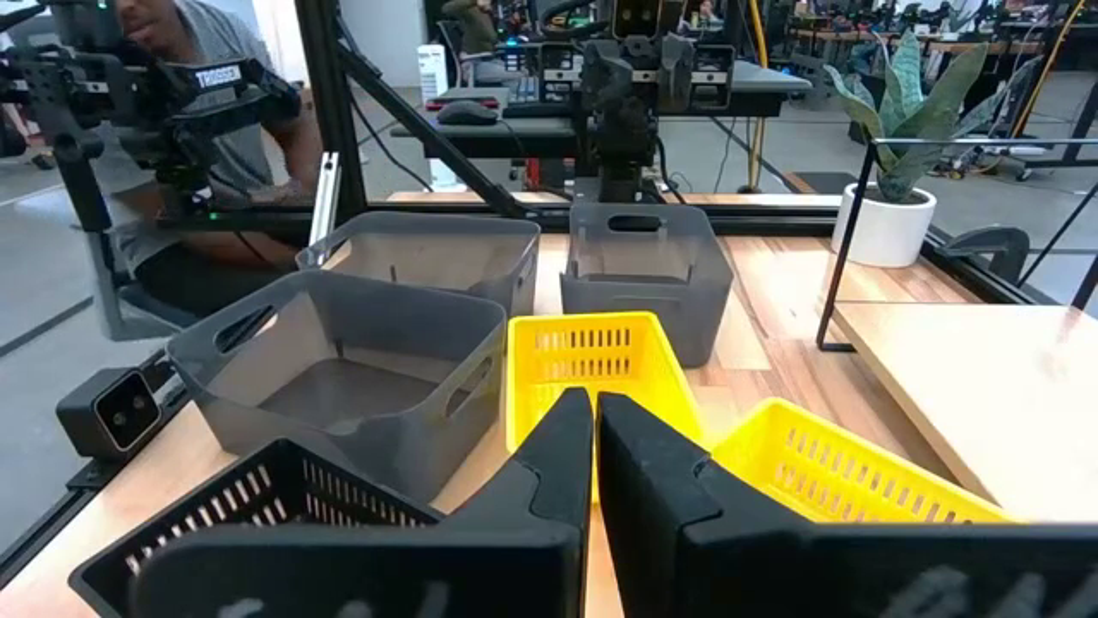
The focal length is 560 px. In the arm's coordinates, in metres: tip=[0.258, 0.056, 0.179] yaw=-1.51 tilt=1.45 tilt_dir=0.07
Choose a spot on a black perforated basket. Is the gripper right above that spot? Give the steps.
Black perforated basket: at (283, 486)
Where the gripper would land: below the image
Gap right in the image ≈ -0.161 m
Gap up in the image ≈ 0.141 m
Image right, in the arm's axes = (cos(yaw), sin(yaw)) = (cos(-1.51), sin(-1.51)) = (0.061, -0.998)
Image up, in the arm's axes = (-sin(yaw), cos(yaw)) = (0.998, 0.061)
Move = gap right × image right + gap up × image up = -0.161 × (0.061, -0.998) + 0.141 × (0.998, 0.061) = (0.131, 0.169) m
New position = tip + move = (0.258, 0.056) + (0.131, 0.169) = (0.389, 0.225) m
Length of the move = √(0.131² + 0.169²) = 0.214 m
Lined up (within 0.02 m)? 0.214 ≥ 0.02, so no
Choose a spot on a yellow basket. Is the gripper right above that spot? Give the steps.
Yellow basket: at (795, 455)
Where the gripper would land: below the image
Gap right in the image ≈ 0.138 m
Gap up in the image ≈ 0.171 m
Image right, in the arm's axes = (cos(yaw), sin(yaw)) = (cos(-1.51), sin(-1.51)) = (0.061, -0.998)
Image up, in the arm's axes = (-sin(yaw), cos(yaw)) = (0.998, 0.061)
Move = gap right × image right + gap up × image up = 0.138 × (0.061, -0.998) + 0.171 × (0.998, 0.061) = (0.179, -0.127) m
New position = tip + move = (0.258, 0.056) + (0.179, -0.127) = (0.437, -0.071) m
Length of the move = √(0.179² + (-0.127)²) = 0.219 m
Lined up (within 0.02 m)? 0.219 ≥ 0.02, so no
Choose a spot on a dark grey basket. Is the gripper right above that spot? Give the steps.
Dark grey basket: at (364, 378)
Where the gripper would land: below the image
Gap right in the image ≈ -0.164 m
Gap up in the image ≈ 0.294 m
Image right, in the arm's axes = (cos(yaw), sin(yaw)) = (cos(-1.51), sin(-1.51)) = (0.061, -0.998)
Image up, in the arm's axes = (-sin(yaw), cos(yaw)) = (0.998, 0.061)
Move = gap right × image right + gap up × image up = -0.164 × (0.061, -0.998) + 0.294 × (0.998, 0.061) = (0.283, 0.182) m
New position = tip + move = (0.258, 0.056) + (0.283, 0.182) = (0.541, 0.238) m
Length of the move = √(0.283² + 0.182²) = 0.336 m
Lined up (within 0.02 m)? 0.336 ≥ 0.02, so no
